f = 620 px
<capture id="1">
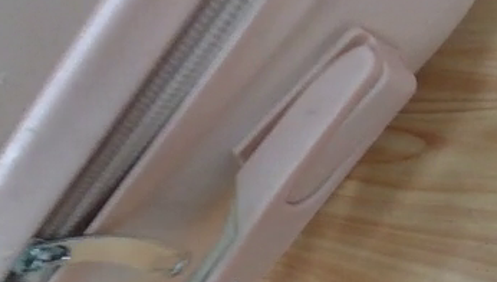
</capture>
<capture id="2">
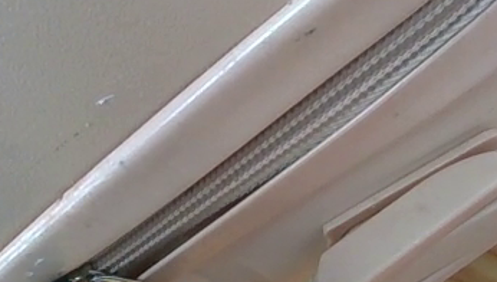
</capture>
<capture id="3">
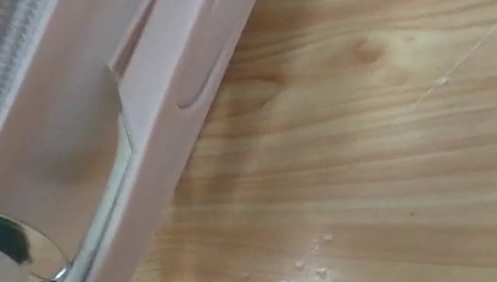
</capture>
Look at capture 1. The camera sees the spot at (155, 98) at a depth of 138mm.
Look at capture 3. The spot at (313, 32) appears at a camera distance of 216mm.
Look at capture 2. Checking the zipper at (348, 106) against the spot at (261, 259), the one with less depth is the zipper at (348, 106).
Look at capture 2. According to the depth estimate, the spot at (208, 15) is 102mm from the camera.
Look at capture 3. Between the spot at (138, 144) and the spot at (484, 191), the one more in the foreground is the spot at (138, 144).
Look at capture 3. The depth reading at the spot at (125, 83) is 149mm.
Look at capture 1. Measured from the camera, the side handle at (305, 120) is 161mm away.
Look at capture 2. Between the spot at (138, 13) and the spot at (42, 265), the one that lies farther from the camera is the spot at (42, 265).
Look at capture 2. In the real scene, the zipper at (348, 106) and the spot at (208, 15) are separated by 32mm, point to point.
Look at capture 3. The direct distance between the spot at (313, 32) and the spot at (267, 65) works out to 19mm.
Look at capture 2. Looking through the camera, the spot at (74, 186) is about 119mm away.
